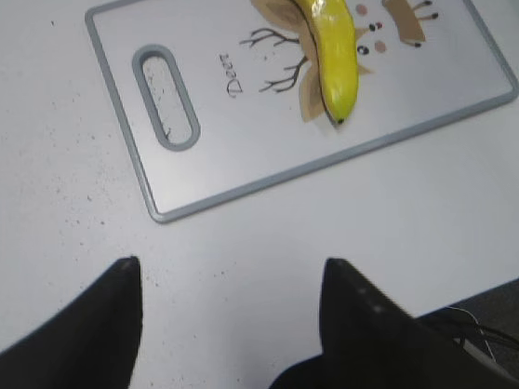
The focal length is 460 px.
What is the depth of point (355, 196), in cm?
39.0
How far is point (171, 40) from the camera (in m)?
0.413
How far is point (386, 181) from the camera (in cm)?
39.3
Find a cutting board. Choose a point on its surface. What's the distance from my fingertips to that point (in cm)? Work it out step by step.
Where the fingertips would meet: pixel (232, 293), depth ~ 12.0 cm
Cutting board: pixel (209, 73), depth ~ 40.6 cm
Ahead = object depth - fingertip depth = 40.6 - 12.0 = 28.6 cm
Right of the fingertips ~ -1.5 cm
Down from the fingertips ~ -11.9 cm
Distance = sqrt(ahead**2 + right**2 + down**2) = sqrt(28.6**2 + (-1.5)**2 + (-11.9)**2) = 31.0 cm
